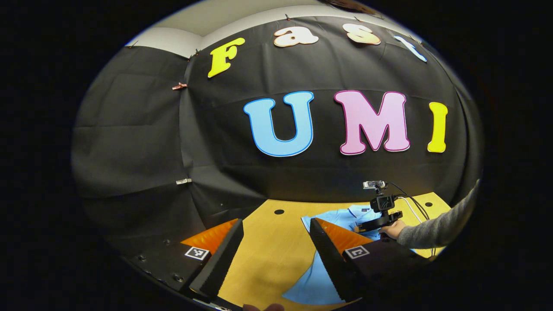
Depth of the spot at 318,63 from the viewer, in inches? about 17.7 in
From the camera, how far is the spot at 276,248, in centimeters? about 38.9 cm
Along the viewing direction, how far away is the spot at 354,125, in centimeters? about 49.2 cm
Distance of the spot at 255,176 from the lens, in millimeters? about 749 mm
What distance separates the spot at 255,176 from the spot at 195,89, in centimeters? about 77.4 cm
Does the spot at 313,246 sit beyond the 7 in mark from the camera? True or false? true
